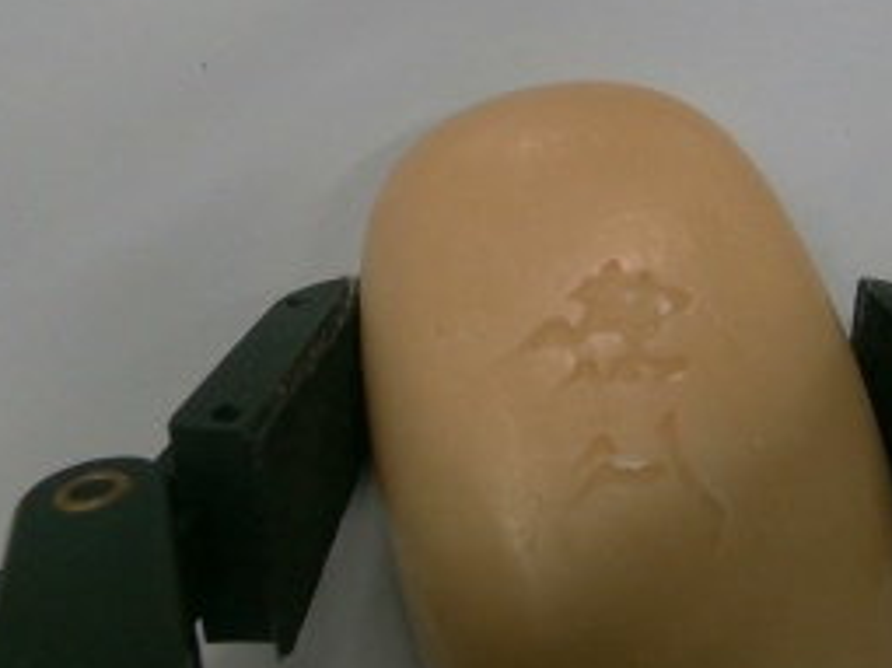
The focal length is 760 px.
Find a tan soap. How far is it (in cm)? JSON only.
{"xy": [648, 526], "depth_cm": 7.0}
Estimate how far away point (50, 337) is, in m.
0.108
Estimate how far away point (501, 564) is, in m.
0.070
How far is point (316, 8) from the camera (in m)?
0.127
